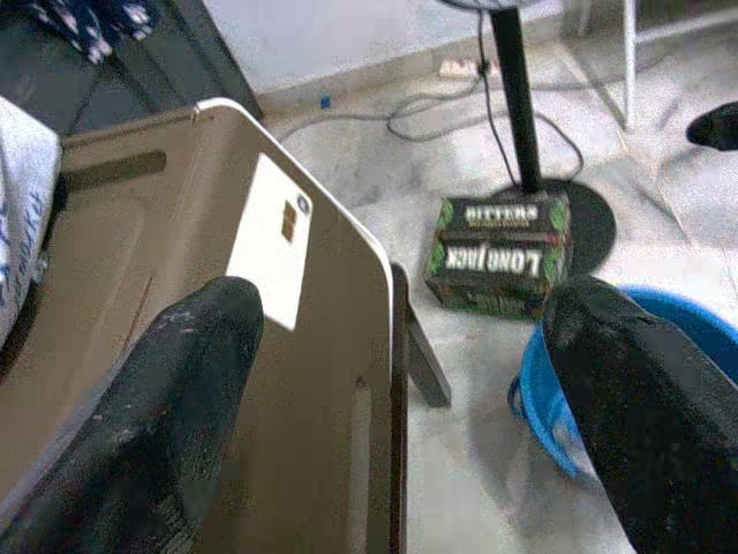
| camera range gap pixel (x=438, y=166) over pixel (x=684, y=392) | 1.090 m |
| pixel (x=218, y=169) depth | 0.260 m |
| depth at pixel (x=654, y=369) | 0.066 m |
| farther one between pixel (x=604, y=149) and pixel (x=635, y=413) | pixel (x=604, y=149) |
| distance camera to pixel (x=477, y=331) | 0.907 m |
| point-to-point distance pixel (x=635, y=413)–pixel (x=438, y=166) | 1.128 m |
